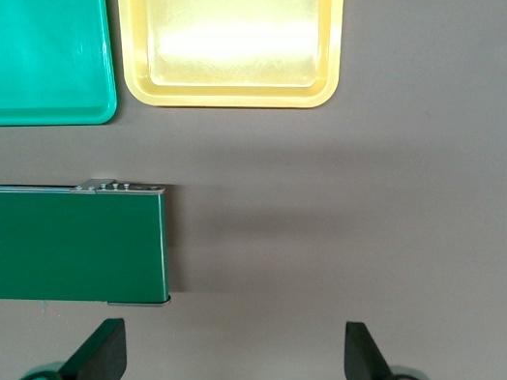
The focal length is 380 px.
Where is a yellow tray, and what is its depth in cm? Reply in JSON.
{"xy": [221, 33], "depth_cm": 47.1}
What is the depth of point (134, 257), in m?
0.481
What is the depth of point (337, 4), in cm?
43.8
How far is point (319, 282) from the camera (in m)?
0.561
